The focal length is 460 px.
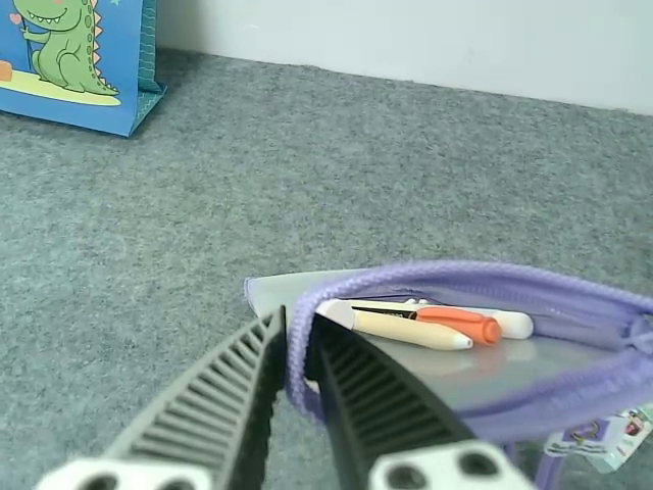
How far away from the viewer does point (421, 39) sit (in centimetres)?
45.2

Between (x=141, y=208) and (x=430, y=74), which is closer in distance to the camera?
(x=141, y=208)

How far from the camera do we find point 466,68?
1.532ft

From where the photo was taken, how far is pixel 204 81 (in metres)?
0.47

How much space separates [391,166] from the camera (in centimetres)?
40.7

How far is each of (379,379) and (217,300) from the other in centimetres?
23.1

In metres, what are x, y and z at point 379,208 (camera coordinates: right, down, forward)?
(0.045, -0.030, 0.376)

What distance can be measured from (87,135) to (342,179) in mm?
232

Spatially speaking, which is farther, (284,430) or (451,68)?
(451,68)

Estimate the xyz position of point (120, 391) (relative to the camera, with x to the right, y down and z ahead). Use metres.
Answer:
(-0.122, 0.088, 0.278)

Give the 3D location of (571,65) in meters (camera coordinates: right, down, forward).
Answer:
(0.241, -0.174, 0.449)

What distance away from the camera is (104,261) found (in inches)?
13.13

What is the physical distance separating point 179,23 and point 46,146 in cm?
18.7

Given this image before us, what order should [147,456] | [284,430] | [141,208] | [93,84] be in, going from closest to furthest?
[147,456] → [284,430] → [141,208] → [93,84]

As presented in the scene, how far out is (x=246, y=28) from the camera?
0.47m

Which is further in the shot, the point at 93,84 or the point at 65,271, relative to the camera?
the point at 93,84

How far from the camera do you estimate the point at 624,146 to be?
1.438ft

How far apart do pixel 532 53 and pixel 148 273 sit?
40.2 cm

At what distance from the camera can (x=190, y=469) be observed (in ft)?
0.24

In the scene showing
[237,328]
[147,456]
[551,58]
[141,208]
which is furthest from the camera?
[551,58]

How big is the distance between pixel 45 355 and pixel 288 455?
0.541 feet

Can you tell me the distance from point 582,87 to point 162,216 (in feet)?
1.38

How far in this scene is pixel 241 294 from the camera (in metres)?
0.32
